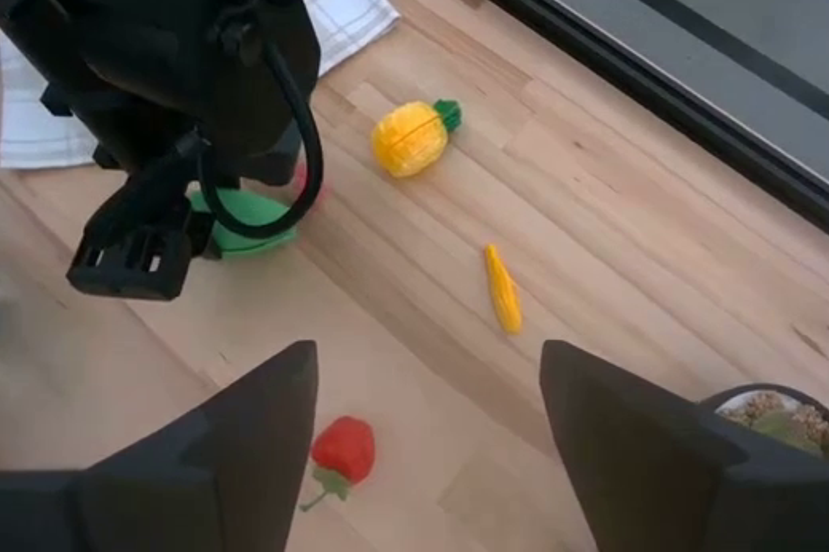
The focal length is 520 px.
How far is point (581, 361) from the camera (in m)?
0.092
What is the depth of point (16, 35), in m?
0.189
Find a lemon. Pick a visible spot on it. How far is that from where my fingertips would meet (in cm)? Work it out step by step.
Where the fingertips would meet: at (437, 356), depth ~ 10.9 cm
Lemon: at (408, 138), depth ~ 36.6 cm
Ahead = object depth - fingertip depth = 36.6 - 10.9 = 25.7 cm
Right of the fingertips ~ 0.5 cm
Down from the fingertips ~ -11.1 cm
Total distance = sqrt(ahead**2 + right**2 + down**2) = sqrt(25.7**2 + 0.5**2 + (-11.1)**2) = 28.0 cm
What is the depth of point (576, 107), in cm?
42.2
